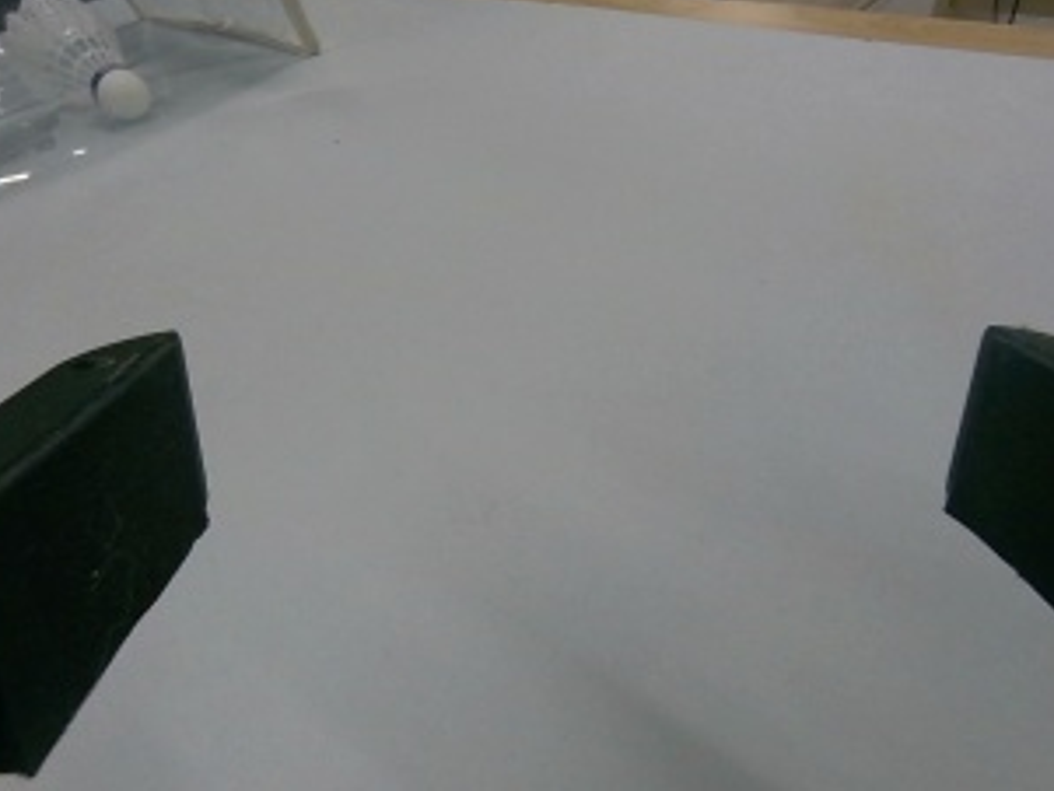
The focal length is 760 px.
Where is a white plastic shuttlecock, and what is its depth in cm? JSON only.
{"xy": [61, 47], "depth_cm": 41.2}
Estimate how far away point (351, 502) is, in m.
0.201
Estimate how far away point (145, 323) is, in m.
0.275
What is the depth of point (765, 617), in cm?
16.1
